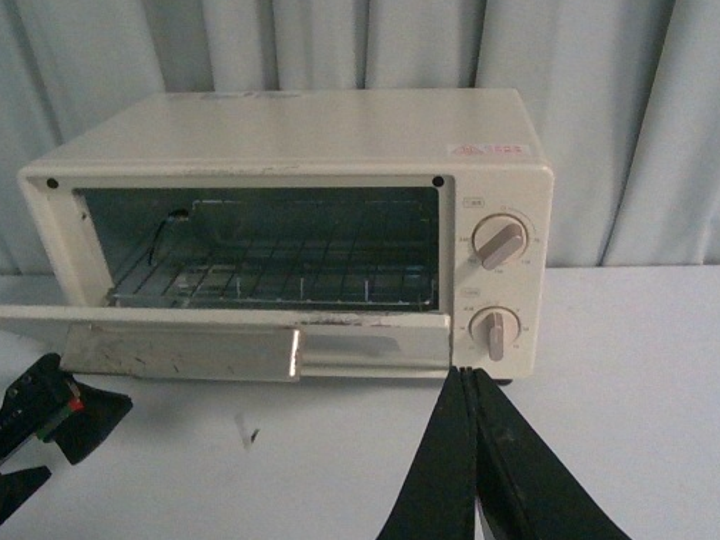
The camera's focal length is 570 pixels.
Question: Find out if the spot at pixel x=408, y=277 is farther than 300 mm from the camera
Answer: yes

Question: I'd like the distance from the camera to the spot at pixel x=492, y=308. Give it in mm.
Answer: 396 mm

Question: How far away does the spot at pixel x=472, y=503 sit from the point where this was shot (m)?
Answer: 0.068 m

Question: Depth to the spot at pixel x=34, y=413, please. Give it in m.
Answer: 0.310 m

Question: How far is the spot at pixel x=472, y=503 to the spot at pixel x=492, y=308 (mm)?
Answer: 337 mm

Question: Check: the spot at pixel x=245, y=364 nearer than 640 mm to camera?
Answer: yes

